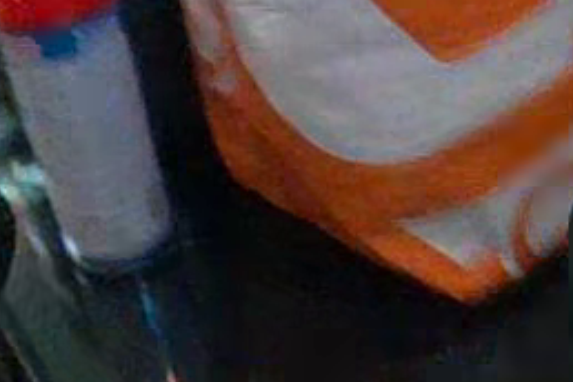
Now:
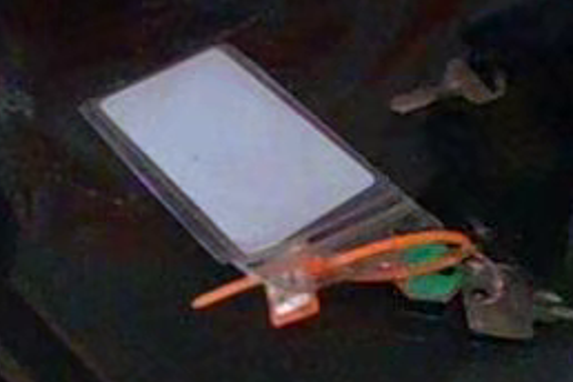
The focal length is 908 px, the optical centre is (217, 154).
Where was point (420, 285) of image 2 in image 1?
out of view
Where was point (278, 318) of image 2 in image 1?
out of view
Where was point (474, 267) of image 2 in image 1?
out of view
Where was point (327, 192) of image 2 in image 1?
out of view
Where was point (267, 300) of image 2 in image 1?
out of view
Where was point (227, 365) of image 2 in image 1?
out of view
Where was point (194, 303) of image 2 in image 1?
out of view
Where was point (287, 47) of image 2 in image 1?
out of view
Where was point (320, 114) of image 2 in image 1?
out of view
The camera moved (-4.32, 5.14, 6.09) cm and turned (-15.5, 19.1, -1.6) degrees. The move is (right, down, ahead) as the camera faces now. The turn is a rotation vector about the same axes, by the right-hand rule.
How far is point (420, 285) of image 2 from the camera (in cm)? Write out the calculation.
Match in image 1: out of view, so can't triangulate
Estimated depth ≈ 26.3 cm
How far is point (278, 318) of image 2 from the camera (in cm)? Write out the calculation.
Match in image 1: out of view, so can't triangulate
Estimated depth ≈ 25.4 cm
